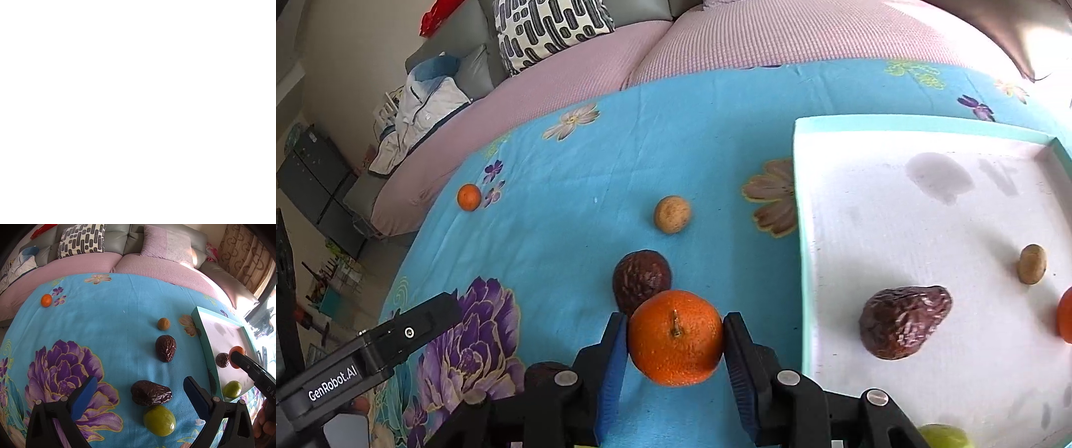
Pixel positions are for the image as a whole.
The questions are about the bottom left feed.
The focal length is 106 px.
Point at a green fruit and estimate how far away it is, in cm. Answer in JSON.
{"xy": [159, 420], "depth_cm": 10.1}
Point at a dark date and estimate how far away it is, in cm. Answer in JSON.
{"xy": [150, 393], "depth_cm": 11.3}
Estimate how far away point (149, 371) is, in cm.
16.0
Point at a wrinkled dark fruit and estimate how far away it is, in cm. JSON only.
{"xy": [165, 348], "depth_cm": 16.0}
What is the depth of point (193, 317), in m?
0.238
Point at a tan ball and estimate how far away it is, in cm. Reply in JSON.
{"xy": [163, 323], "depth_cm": 19.6}
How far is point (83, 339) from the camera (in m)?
0.165
